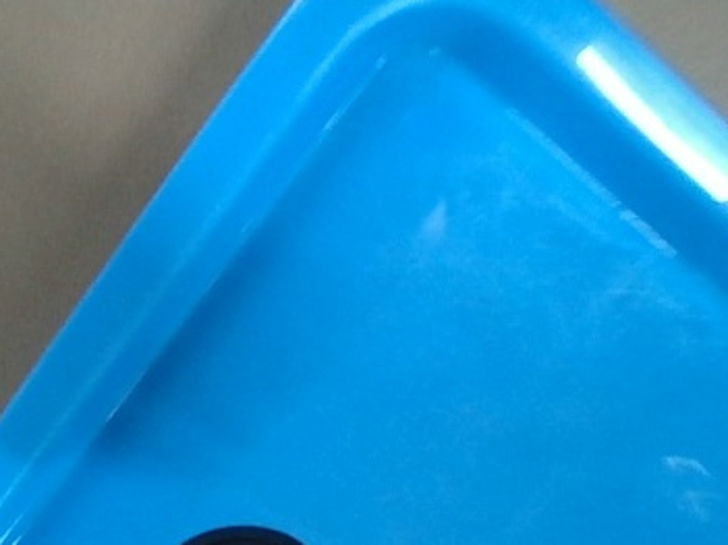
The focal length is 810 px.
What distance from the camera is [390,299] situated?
20.7 centimetres

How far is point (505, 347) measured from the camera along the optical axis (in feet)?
0.700

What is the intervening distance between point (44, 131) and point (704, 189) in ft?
0.488

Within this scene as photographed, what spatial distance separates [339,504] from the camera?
22.7cm

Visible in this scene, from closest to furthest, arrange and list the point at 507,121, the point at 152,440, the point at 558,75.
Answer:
the point at 558,75 < the point at 507,121 < the point at 152,440

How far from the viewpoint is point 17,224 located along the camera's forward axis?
0.199 meters

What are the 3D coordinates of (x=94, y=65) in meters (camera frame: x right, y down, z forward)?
(-0.063, -0.048, 0.188)

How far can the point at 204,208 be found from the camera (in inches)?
6.60

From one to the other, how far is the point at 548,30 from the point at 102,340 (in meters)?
0.112

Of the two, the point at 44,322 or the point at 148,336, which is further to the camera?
the point at 44,322

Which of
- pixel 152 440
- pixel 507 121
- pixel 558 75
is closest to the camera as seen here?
pixel 558 75

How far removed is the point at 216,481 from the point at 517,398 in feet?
0.285

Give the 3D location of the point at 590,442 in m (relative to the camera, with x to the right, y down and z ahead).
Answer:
(0.062, 0.047, 0.224)

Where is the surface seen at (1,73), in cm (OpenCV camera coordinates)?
(-8.6, -4.7, 18.8)

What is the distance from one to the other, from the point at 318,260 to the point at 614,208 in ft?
0.240

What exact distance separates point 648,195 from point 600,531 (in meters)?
0.102

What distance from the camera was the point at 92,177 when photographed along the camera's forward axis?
19.6 centimetres

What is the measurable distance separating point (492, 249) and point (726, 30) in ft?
0.230

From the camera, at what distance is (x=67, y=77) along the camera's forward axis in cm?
18.9

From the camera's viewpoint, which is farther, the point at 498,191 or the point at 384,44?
the point at 498,191

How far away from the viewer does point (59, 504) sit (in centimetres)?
22.3

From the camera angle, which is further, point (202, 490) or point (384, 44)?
point (202, 490)

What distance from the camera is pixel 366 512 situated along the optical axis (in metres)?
0.228
